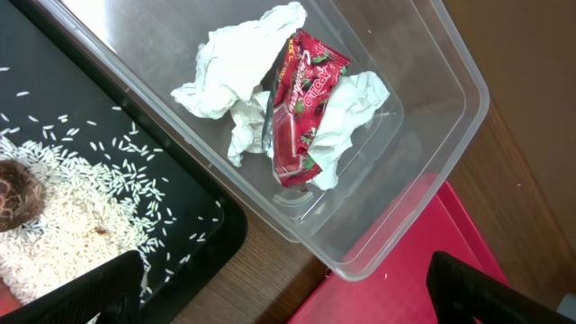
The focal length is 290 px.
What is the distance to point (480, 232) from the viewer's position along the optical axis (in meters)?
0.402

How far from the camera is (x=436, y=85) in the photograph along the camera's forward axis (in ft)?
0.834

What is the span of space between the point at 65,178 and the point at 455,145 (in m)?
0.289

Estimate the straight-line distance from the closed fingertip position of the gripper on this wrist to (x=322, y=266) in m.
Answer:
0.225

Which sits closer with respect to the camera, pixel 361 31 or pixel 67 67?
pixel 67 67

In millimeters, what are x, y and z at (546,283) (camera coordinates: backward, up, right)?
(-479, -199, 429)

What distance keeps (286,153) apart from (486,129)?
32.1 centimetres

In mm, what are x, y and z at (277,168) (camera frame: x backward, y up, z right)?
(-211, -4, -8)

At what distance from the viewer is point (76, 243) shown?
0.698 ft

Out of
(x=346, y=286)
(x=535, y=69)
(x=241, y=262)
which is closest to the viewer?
(x=241, y=262)

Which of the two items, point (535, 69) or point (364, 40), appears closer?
point (364, 40)

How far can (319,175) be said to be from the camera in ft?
0.898

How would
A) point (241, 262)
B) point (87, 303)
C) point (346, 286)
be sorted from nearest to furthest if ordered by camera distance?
point (87, 303), point (241, 262), point (346, 286)

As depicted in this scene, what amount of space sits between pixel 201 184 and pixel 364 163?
0.543 feet

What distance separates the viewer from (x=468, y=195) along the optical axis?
387mm

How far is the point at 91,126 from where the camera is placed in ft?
0.700

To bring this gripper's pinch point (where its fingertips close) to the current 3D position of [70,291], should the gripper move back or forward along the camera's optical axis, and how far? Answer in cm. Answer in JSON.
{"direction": "back", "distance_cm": 2.9}

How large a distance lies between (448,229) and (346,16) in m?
0.287

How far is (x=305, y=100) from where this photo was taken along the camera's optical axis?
240mm

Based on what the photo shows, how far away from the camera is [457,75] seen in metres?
0.231

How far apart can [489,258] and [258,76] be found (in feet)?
1.287

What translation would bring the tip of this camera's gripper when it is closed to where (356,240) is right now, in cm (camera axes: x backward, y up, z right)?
(-11.8, -2.3, 5.1)

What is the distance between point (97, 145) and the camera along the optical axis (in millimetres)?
216

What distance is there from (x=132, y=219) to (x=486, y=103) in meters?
0.293

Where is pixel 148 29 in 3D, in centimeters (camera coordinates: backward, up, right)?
(-22.7, 10.5, -11.0)

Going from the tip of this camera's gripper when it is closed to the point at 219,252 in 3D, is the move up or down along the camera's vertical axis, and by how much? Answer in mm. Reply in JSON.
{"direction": "down", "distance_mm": 45}

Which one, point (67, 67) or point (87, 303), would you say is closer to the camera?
point (87, 303)
